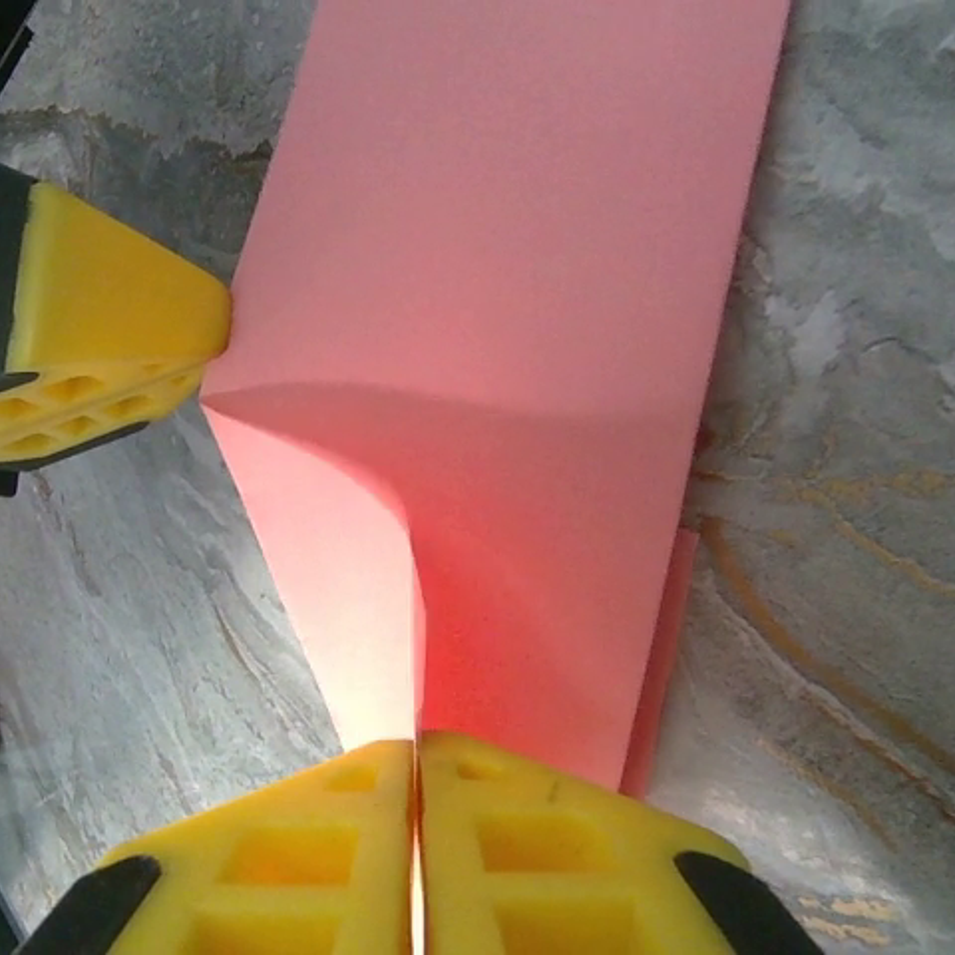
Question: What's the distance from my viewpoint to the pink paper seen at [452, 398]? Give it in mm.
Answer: 127mm, roughly.

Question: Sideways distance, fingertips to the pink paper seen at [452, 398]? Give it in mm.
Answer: 6mm to the right, more or less.

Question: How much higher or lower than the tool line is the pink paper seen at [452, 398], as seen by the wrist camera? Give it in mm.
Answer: Go 29mm up.

